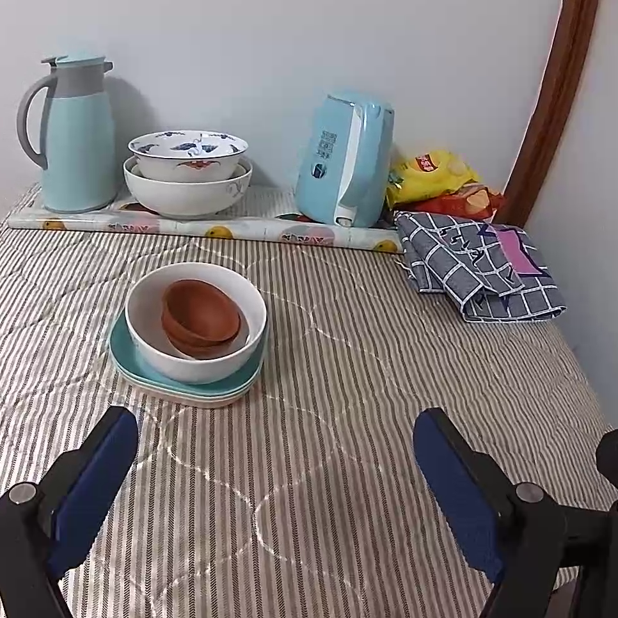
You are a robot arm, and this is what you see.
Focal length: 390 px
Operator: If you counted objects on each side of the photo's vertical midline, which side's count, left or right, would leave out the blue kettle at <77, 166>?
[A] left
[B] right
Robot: [B] right
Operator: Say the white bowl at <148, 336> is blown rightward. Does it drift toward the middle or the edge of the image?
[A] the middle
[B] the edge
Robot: [A] the middle
